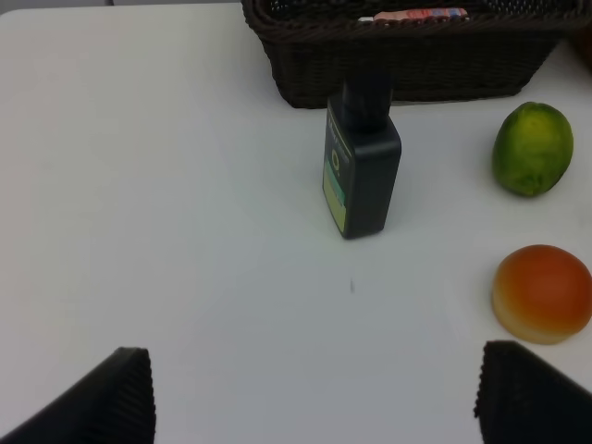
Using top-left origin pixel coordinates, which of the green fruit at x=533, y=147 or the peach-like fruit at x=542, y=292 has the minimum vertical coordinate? The green fruit.
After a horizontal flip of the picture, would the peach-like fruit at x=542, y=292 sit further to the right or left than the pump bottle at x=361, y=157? Left.
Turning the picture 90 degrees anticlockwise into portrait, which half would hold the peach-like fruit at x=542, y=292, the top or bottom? Top.
